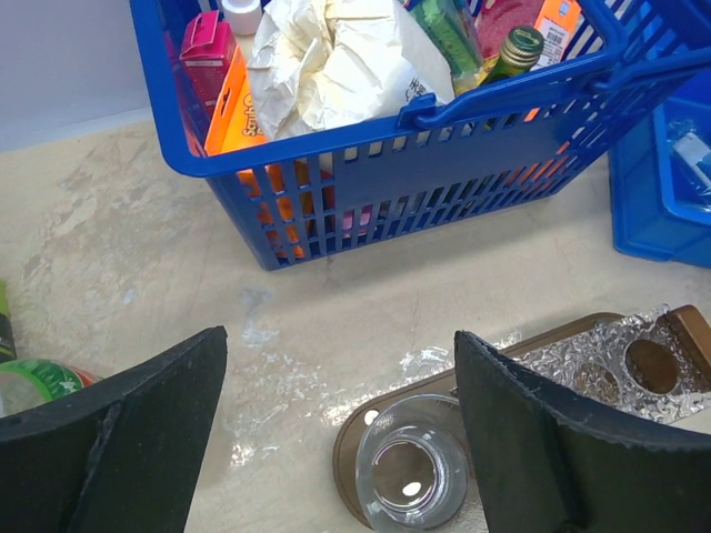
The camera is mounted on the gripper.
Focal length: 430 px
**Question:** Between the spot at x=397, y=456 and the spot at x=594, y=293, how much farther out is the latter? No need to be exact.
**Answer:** Roughly 4 in

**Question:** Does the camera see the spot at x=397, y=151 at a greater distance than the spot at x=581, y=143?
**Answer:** Nope

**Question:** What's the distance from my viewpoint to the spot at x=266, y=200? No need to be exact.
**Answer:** Roughly 11 in

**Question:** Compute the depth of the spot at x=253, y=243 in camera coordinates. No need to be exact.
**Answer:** Roughly 13 in

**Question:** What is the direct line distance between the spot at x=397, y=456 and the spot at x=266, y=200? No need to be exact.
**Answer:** Roughly 8 in

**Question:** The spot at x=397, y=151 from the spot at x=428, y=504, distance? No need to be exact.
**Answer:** Roughly 9 in

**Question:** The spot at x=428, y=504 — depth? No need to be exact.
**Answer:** Roughly 11 in

